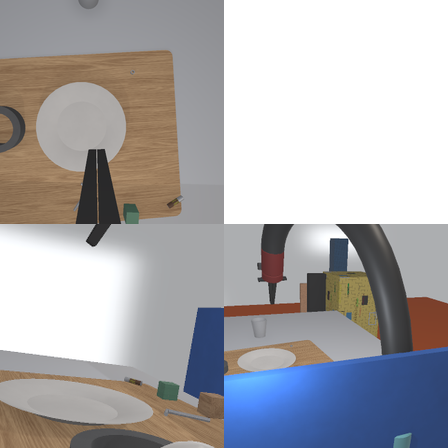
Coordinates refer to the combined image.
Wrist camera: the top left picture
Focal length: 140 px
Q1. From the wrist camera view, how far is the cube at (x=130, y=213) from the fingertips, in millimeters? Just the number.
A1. 304

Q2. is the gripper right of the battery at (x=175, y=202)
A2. Nope.

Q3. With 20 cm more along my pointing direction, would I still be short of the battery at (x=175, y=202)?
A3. Nope.

